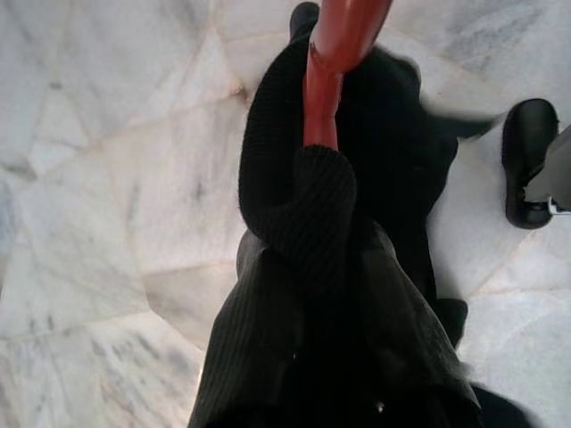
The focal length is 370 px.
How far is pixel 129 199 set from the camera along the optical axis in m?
0.797

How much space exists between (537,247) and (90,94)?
0.915m

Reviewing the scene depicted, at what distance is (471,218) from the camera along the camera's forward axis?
0.614m

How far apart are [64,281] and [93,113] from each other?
0.425 meters

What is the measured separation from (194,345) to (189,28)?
0.659 meters

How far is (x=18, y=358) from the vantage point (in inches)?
39.81

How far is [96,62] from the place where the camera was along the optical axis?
760 mm

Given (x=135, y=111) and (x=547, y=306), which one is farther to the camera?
(x=135, y=111)

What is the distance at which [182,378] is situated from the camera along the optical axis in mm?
844

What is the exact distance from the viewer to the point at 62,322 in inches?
36.77

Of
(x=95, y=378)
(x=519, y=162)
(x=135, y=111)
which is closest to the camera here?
(x=519, y=162)

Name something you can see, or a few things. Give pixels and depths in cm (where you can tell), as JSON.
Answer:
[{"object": "red hanger", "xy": [335, 71]}, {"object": "marble floor", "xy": [99, 178], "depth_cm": 81.6}]

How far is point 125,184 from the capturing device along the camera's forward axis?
0.794m

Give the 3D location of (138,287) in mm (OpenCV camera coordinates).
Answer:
(-340, 163, 832)

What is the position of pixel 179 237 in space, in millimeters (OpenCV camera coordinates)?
(-227, 45, 771)

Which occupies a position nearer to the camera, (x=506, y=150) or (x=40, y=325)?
(x=506, y=150)

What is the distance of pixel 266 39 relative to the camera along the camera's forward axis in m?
0.634

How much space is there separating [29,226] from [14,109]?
288mm
